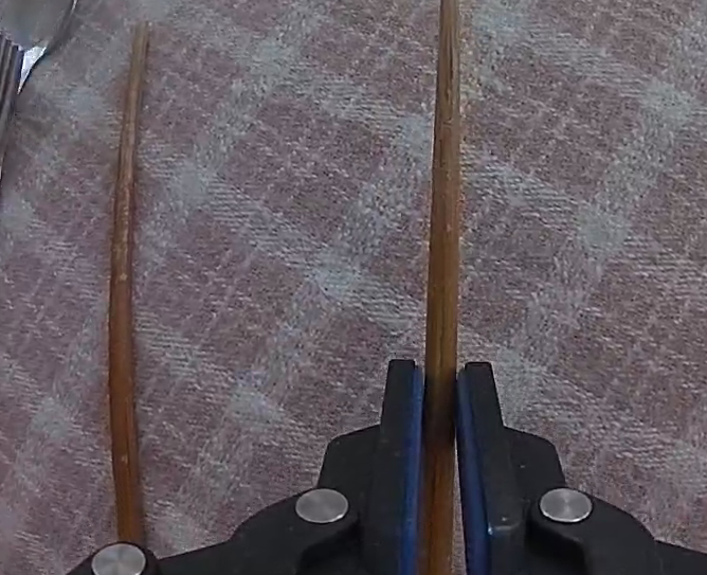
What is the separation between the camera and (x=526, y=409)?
145 millimetres

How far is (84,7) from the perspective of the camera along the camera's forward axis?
0.19 m

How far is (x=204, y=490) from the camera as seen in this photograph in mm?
159

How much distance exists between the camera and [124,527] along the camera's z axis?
16.0 centimetres

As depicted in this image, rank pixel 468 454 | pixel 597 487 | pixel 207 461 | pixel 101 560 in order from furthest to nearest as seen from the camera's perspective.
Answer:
pixel 207 461 > pixel 597 487 > pixel 468 454 > pixel 101 560

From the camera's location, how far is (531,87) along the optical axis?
0.15m

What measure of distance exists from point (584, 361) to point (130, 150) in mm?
132

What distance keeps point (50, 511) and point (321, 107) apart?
13.9cm

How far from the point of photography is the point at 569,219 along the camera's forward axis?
0.483 ft

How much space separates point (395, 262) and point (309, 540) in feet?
0.29

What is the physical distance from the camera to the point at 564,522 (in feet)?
0.25

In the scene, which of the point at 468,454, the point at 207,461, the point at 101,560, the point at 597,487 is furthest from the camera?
the point at 207,461

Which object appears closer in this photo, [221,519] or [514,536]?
[514,536]

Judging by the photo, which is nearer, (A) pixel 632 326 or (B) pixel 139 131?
(A) pixel 632 326

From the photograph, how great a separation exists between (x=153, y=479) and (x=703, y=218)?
15.4 cm

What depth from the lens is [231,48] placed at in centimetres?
17.2

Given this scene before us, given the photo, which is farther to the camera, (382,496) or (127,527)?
(127,527)

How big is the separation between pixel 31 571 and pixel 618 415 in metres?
0.17

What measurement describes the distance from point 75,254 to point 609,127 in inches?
5.84

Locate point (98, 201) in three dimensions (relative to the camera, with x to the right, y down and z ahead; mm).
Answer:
(-73, -23, 176)

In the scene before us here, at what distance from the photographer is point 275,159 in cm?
16.5

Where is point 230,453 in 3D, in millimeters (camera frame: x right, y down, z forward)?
(-31, 42, 158)

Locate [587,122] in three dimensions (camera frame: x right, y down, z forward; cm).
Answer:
(5.7, -4.0, 14.9)
